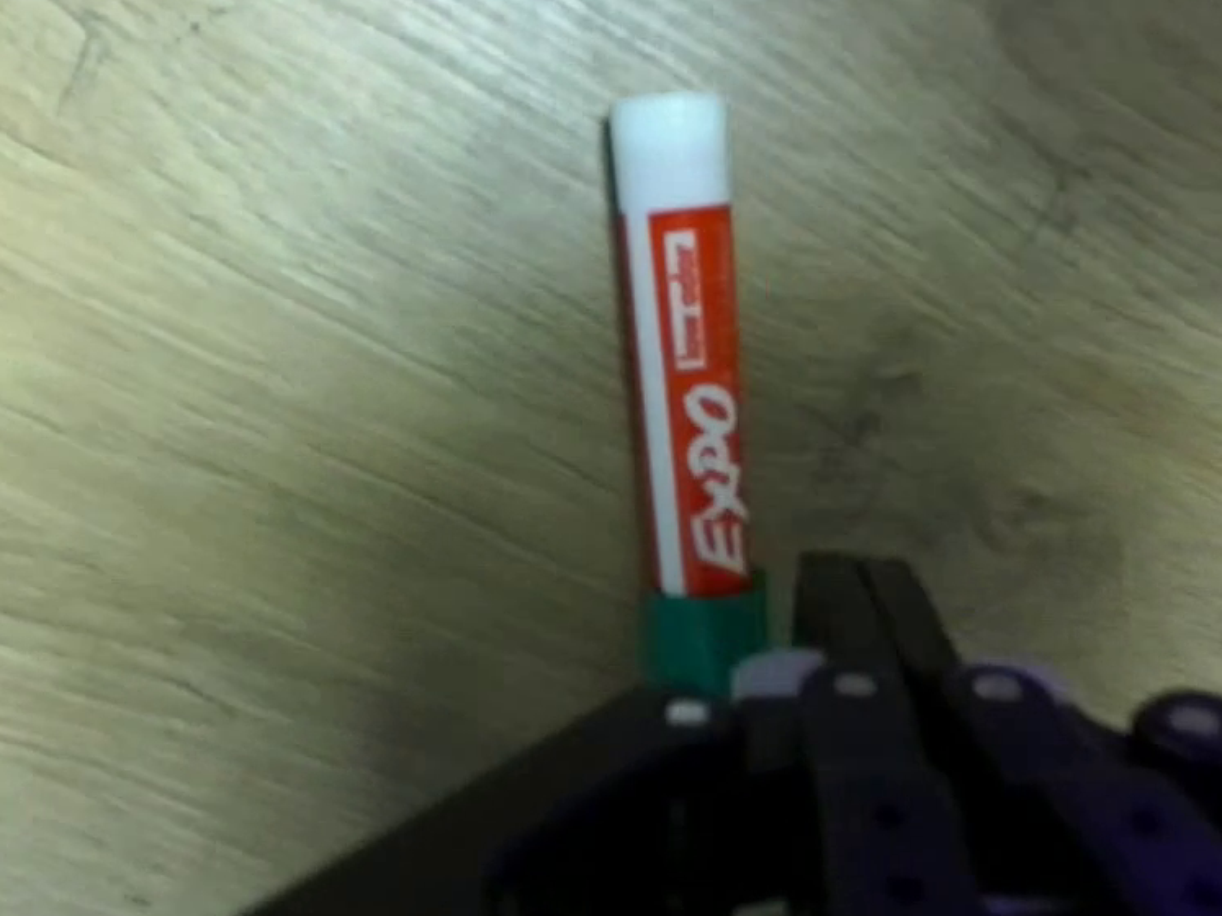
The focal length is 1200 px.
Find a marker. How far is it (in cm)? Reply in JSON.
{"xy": [669, 151], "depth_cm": 18.8}
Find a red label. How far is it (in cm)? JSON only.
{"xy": [692, 233], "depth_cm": 19.0}
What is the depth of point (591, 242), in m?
0.20
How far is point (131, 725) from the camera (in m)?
0.22
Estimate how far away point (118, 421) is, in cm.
20.2
